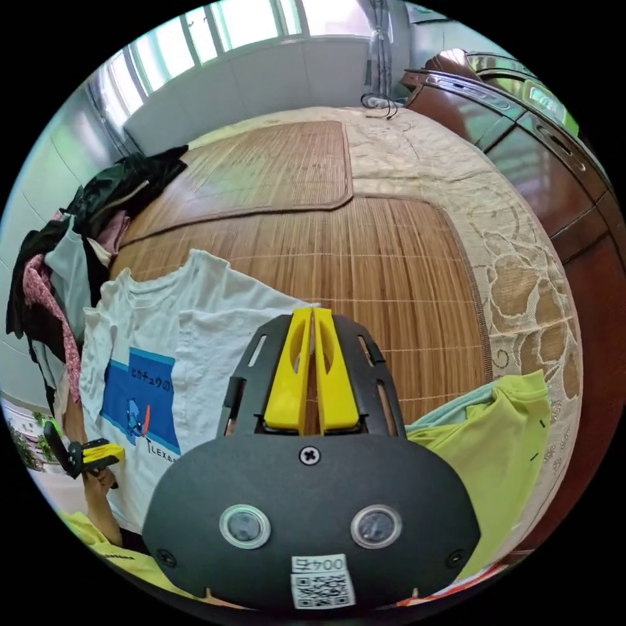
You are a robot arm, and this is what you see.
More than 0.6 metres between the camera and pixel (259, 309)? no
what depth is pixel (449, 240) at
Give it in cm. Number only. 24
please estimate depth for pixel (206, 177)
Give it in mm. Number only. 395
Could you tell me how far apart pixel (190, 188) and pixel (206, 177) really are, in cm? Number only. 6
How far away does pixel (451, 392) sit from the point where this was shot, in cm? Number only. 17
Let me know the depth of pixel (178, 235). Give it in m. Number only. 0.31
